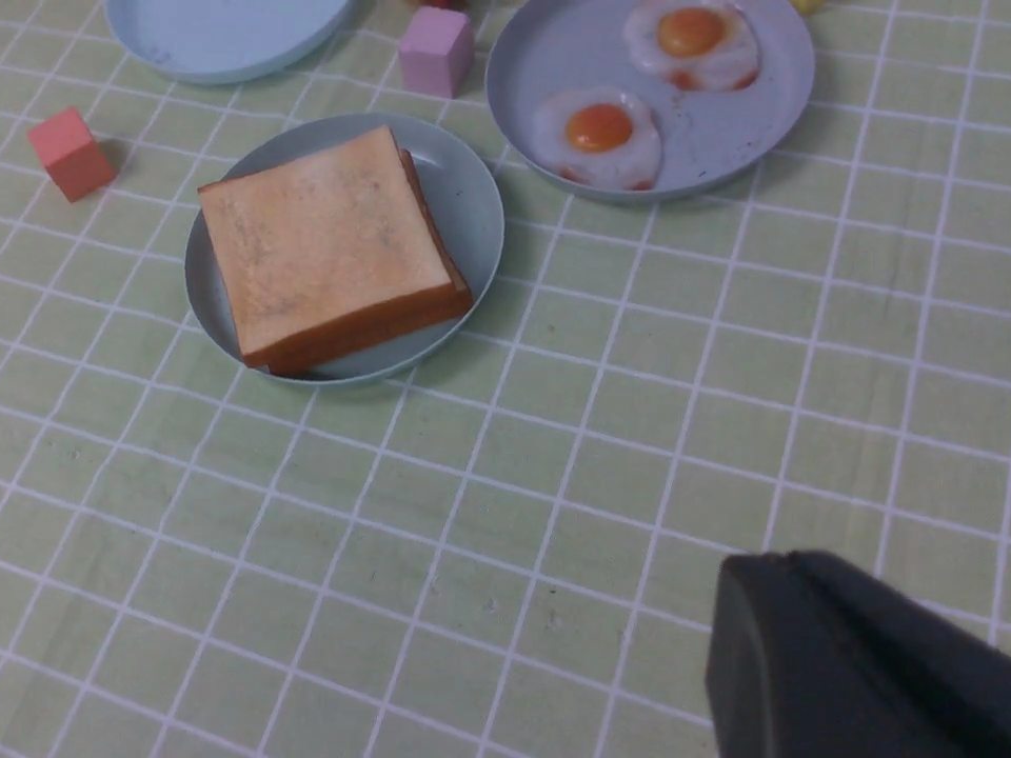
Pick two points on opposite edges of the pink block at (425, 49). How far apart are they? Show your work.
True span ≈ 4.7 cm
Endpoints: (399, 45), (472, 58)
Apparent span = √((472 - 399)² + (58 - 45)²) = 74 px
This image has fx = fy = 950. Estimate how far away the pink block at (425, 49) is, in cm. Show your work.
Depth = focal length · true span / apparent span = 950 · 4.7 / 74 = 60.3 cm
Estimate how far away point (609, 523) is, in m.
0.46
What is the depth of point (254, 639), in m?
0.47
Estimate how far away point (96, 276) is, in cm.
59.1
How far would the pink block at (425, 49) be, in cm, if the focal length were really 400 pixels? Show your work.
Depth = focal length · true span / apparent span = 400 · 4.7 / 74 = 25.4 cm
